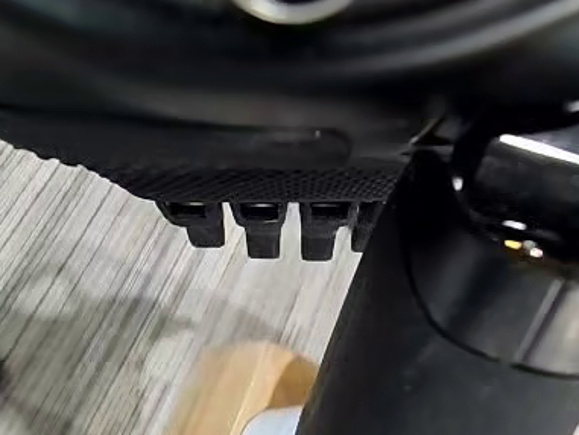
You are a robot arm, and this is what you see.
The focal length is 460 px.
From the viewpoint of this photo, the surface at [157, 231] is 60.9 cm away.
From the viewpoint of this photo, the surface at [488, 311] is 6.7 cm away.
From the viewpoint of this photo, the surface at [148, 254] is 59.6 cm away.
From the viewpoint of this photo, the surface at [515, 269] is 6.4 cm away.
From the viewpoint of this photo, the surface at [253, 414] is 46.2 cm away.
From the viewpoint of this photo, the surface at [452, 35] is 5.1 cm away.
